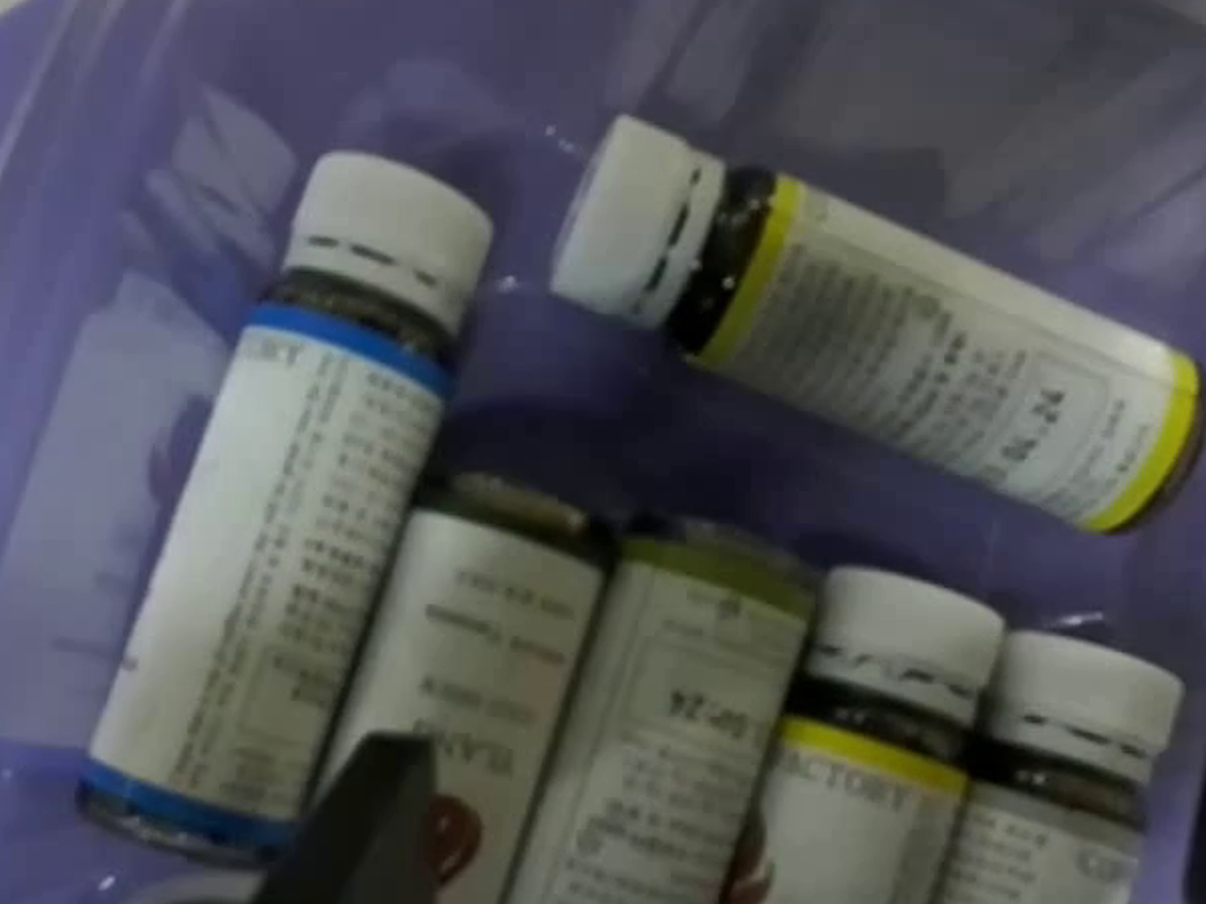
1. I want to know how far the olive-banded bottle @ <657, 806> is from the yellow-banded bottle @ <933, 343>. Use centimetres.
They're about 6.3 centimetres apart.
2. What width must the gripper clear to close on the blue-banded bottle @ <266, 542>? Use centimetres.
Maybe 2.3 centimetres.
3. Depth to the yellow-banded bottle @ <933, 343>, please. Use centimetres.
Roughly 17.1 centimetres.
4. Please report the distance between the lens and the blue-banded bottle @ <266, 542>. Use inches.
Depth: 6.2 inches.
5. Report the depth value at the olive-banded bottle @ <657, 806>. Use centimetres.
15.9 centimetres, roughly.
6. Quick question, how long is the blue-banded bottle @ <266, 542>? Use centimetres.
Approximately 7.8 centimetres.
